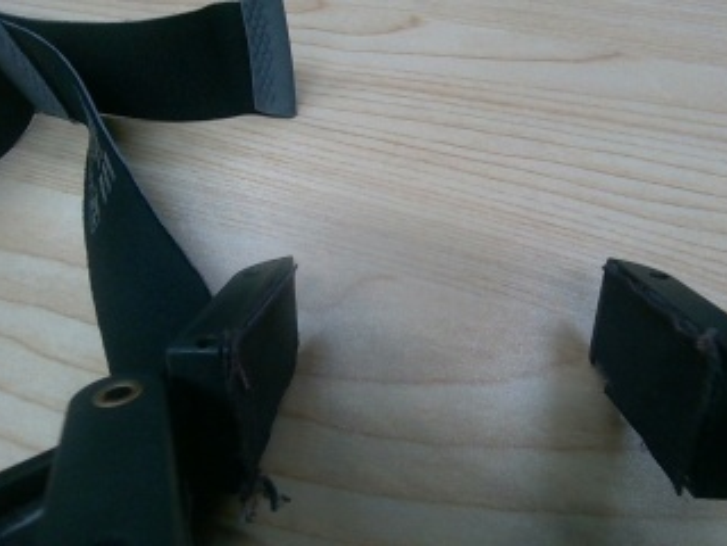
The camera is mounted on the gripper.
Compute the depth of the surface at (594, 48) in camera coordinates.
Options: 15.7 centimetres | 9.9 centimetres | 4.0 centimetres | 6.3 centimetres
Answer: 15.7 centimetres
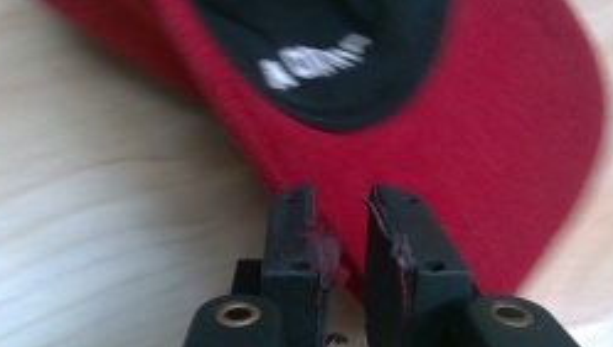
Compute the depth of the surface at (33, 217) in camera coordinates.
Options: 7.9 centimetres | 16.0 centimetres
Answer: 16.0 centimetres
